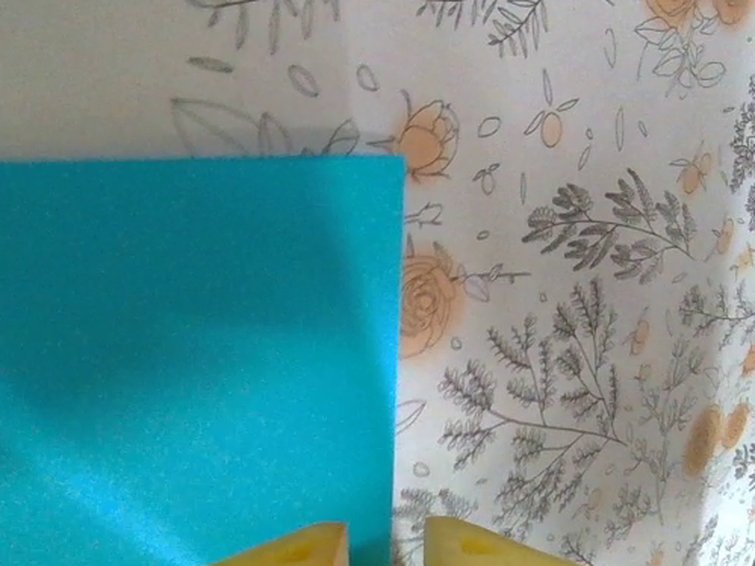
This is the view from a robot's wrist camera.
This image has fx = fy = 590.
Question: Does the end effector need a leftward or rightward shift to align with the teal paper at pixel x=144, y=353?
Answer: Left.

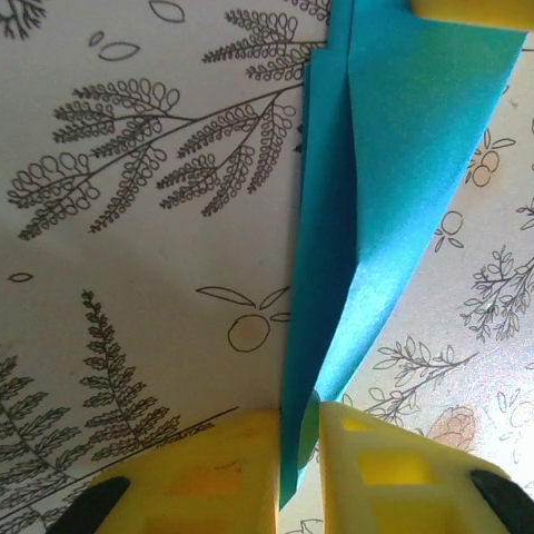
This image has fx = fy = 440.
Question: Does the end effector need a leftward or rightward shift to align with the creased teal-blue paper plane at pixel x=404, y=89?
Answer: Right.

